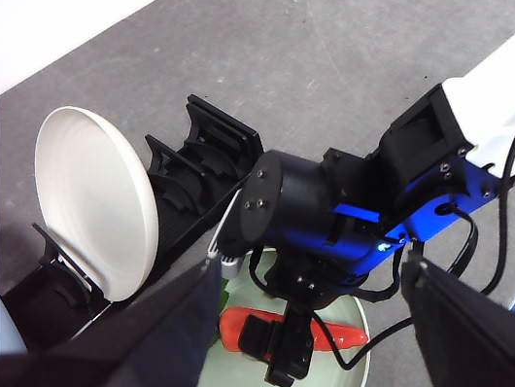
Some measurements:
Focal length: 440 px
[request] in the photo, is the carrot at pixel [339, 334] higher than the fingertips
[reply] No.
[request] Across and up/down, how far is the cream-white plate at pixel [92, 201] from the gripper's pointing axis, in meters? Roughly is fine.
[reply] Move 0.24 meters left and 0.12 meters down.
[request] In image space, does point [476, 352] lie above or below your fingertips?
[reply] In the photo, point [476, 352] is below the fingertips.
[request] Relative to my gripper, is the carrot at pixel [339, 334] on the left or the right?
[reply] Right, that's it.
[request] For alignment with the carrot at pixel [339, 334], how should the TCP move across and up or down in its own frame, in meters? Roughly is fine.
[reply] Shift 0.02 meters right and 0.21 meters down.
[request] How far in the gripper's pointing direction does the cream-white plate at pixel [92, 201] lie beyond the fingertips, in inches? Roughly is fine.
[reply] Approx. 13 inches.
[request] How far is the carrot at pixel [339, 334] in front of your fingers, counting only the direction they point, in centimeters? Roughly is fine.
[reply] Approx. 22 centimeters.
